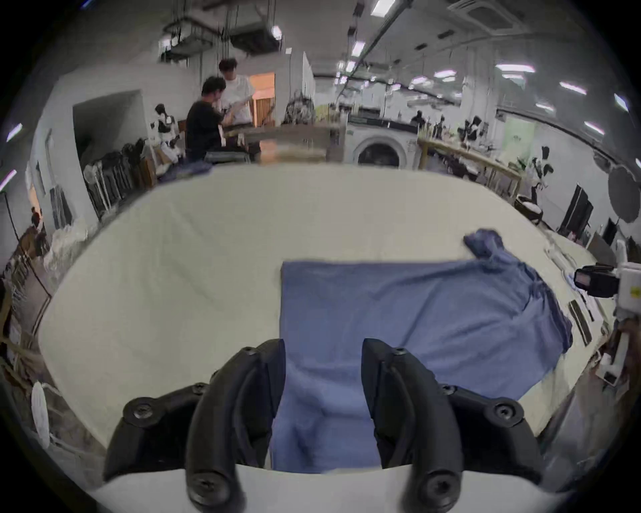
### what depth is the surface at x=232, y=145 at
54.1 inches.

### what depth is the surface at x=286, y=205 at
20.2 inches.

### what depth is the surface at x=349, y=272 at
13.0 inches.

